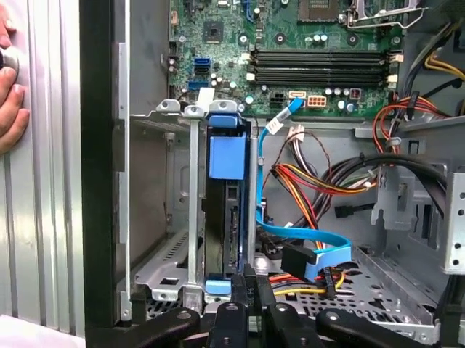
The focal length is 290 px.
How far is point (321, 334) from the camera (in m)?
0.103
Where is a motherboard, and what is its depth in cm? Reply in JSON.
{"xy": [265, 54], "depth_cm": 29.8}
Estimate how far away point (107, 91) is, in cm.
16.3
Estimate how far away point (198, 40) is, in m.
0.306
